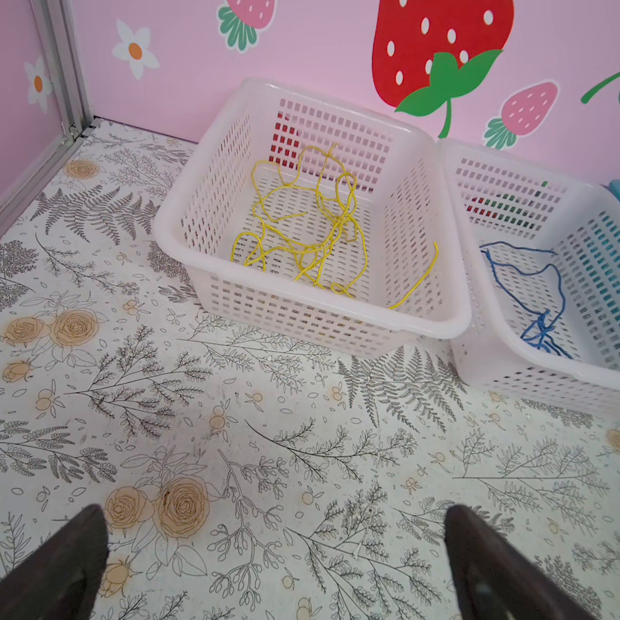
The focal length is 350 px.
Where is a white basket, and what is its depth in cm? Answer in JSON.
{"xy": [274, 119], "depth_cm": 48.6}
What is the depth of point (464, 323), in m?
0.273
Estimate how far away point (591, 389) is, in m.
0.315
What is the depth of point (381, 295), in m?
0.410
